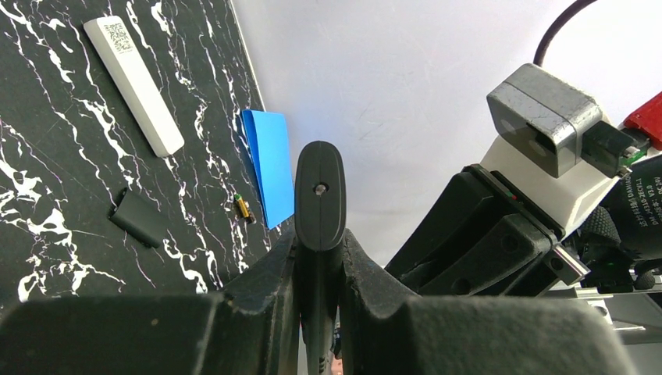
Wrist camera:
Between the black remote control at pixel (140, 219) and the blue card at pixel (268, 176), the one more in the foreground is the black remote control.
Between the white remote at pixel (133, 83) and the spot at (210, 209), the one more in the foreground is the white remote at pixel (133, 83).
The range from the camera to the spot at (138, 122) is 37.3cm.
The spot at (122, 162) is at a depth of 34.9cm.
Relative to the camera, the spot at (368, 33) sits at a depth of 67.7cm.
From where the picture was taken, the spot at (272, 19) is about 70.9cm away.
